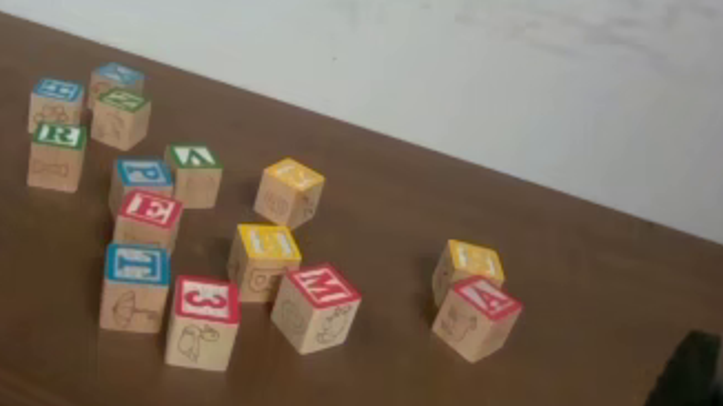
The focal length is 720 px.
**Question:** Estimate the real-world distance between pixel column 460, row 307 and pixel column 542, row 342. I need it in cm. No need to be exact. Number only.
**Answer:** 7

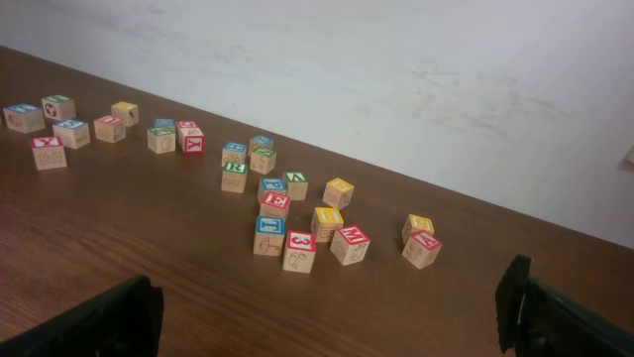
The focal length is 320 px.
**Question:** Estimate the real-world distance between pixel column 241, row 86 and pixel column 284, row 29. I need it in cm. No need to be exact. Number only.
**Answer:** 14

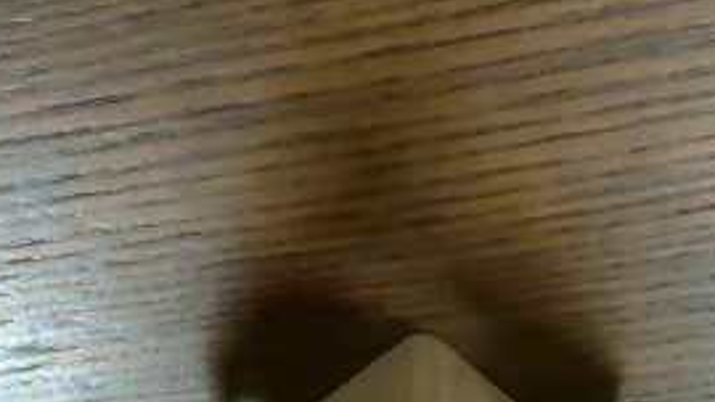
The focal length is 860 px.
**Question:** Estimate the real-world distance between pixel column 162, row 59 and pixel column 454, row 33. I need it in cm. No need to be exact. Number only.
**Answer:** 3

